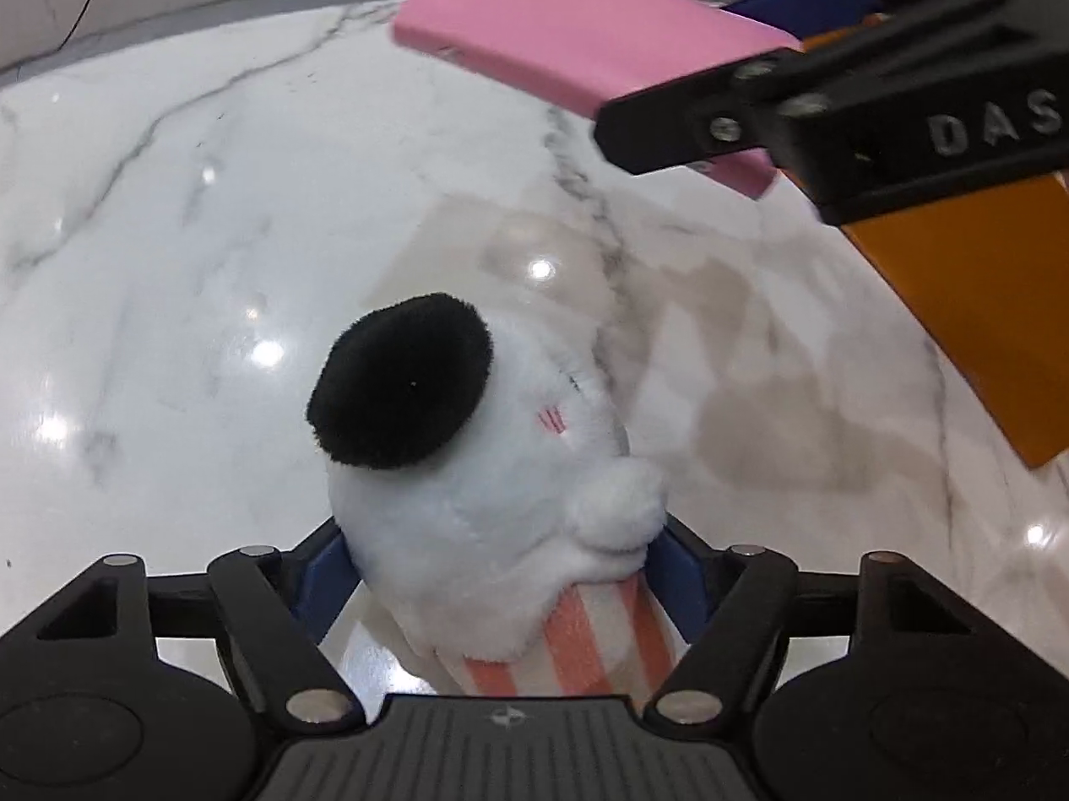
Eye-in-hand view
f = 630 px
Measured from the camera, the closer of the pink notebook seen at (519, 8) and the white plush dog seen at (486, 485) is the white plush dog.
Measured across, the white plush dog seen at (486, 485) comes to 5.9 cm.
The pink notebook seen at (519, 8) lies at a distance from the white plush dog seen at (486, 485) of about 11.8 cm.
